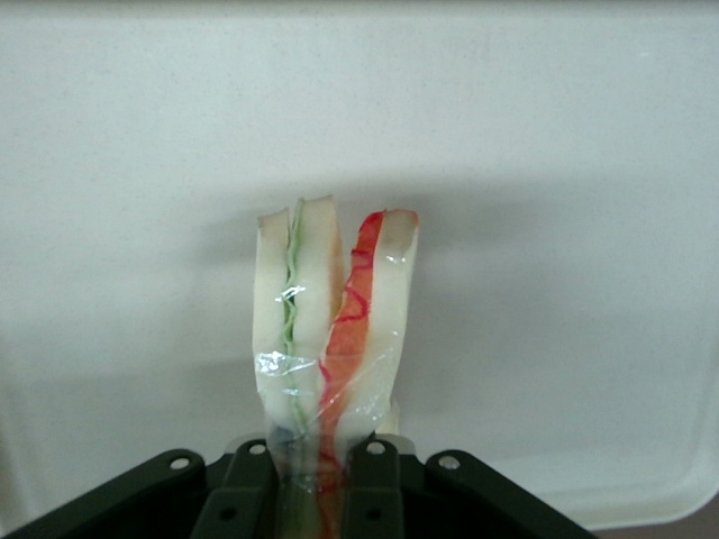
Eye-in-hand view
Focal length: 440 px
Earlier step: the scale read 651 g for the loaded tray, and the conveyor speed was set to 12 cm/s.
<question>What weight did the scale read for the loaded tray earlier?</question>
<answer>The scale read 651 g for the loaded tray.</answer>
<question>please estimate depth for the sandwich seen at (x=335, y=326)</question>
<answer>123 millimetres</answer>
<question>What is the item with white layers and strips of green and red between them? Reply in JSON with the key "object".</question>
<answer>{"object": "sandwich"}</answer>
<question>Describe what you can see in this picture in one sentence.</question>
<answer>A black gripper is holding what looks like a sandwich in clear plastic wrap, with a pale, smooth tray-like surface behind it.</answer>
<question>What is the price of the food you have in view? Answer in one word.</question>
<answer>Unknown</answer>
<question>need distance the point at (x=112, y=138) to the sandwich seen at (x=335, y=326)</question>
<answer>123 millimetres</answer>
